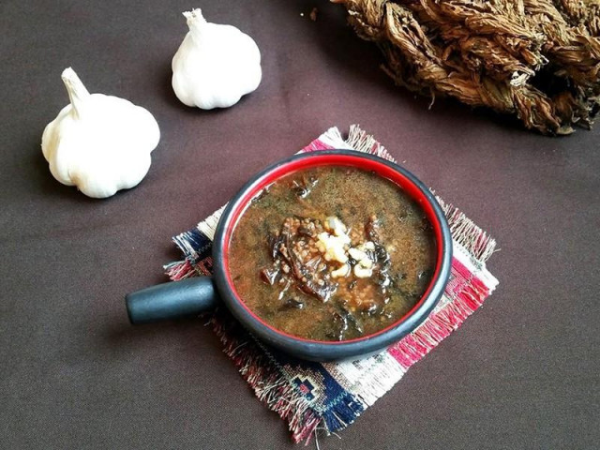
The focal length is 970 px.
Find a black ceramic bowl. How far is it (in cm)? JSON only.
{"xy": [227, 293], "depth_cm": 48.1}
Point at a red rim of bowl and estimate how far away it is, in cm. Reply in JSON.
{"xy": [336, 160], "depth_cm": 52.9}
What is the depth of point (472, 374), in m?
0.51
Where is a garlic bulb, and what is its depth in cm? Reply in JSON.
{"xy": [98, 141], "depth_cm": 54.9}
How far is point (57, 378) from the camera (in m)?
0.52
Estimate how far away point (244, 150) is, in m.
0.59
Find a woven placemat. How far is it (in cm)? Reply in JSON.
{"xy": [359, 376], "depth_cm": 49.9}
